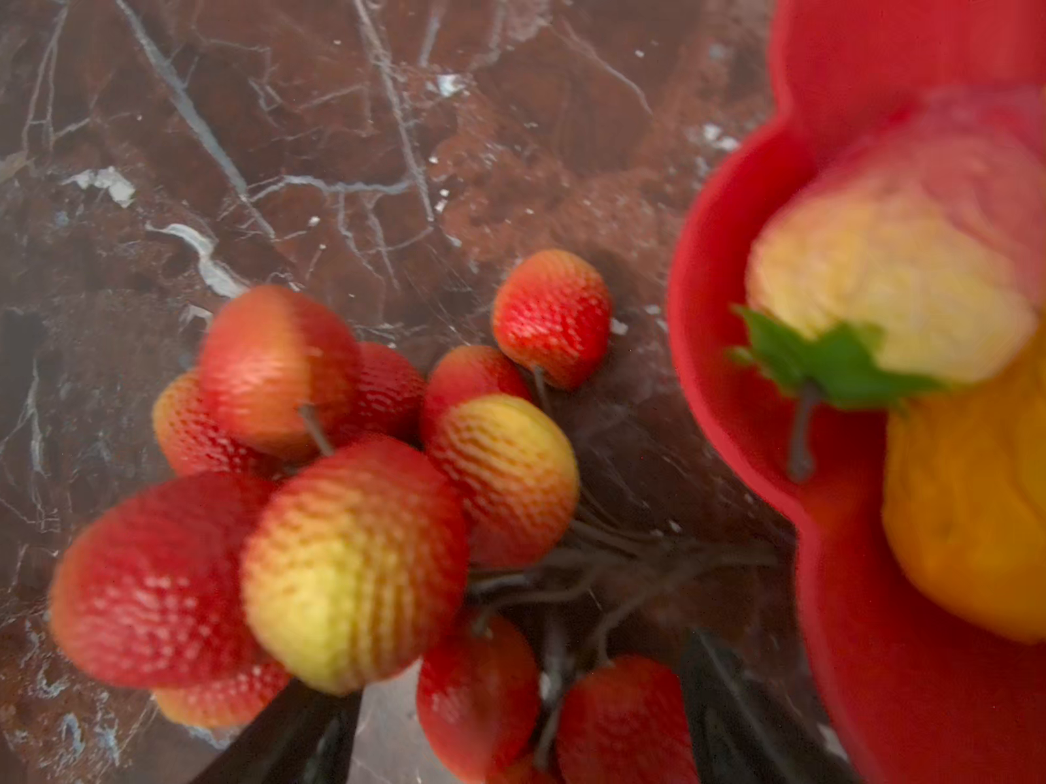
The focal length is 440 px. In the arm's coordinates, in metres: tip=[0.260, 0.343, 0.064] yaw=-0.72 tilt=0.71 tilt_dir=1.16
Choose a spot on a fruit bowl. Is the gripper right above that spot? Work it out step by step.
Fruit bowl: at (949, 703)
Where the gripper would land: (551, 597)
Error right in the image ≈ 0.087 m
Error up in the image ≈ -0.009 m
Image right, in the arm's axes = (cos(yaw), sin(yaw)) = (cos(-0.72), sin(-0.72)) = (0.752, -0.659)
Image up, in the arm's axes = (-sin(yaw), cos(yaw)) = (0.659, 0.752)
Move = error right × image right + error up × image up = 0.087 × (0.752, -0.659) + (-0.009) × (0.659, 0.752) = (0.059, -0.064) m
Target = tip + move = (0.260, 0.343) + (0.059, -0.064) = (0.319, 0.279) m
Distance to move = √(0.059² + (-0.064)²) = 0.087 m
Lined up (within 0.02 m)? 0.087 ≥ 0.02, so no
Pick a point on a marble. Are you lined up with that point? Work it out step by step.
Marble: at (156, 153)
Where the gripper would land: (551, 597)
Error right in the image ≈ -0.200 m
Error up in the image ≈ 0.188 m
Image right, in the arm's axes = (cos(yaw), sin(yaw)) = (cos(-0.72), sin(-0.72)) = (0.752, -0.659)
Image up, in the arm's axes = (-sin(yaw), cos(yaw)) = (0.659, 0.752)
Move = error right × image right + error up × image up = -0.200 × (0.752, -0.659) + 0.188 × (0.659, 0.752) = (-0.027, 0.273) m
Target = tip + move = (0.260, 0.343) + (-0.027, 0.273) = (0.233, 0.616) m
Distance to move = √((-0.027)² + 0.273²) = 0.274 m
Lined up (within 0.02 m)? 0.274 ≥ 0.02, so no
